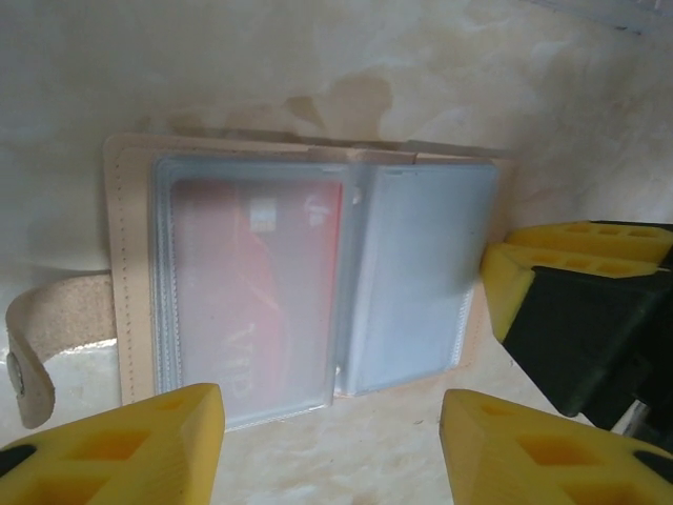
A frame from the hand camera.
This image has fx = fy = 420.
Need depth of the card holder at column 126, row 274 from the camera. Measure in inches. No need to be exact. The depth of the card holder at column 126, row 274 is 5in.
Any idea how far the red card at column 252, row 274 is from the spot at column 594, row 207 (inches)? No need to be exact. Measured point to point, the red card at column 252, row 274 and the spot at column 594, row 207 are 8in apart.
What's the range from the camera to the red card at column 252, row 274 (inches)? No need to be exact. The photo places the red card at column 252, row 274 at a depth of 5in.
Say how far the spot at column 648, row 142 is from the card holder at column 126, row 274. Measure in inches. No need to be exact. In the real scene, the spot at column 648, row 142 and the card holder at column 126, row 274 are separated by 10in, point to point.
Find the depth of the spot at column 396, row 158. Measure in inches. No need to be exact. Seen from the camera, the spot at column 396, row 158 lies at a depth of 6in.
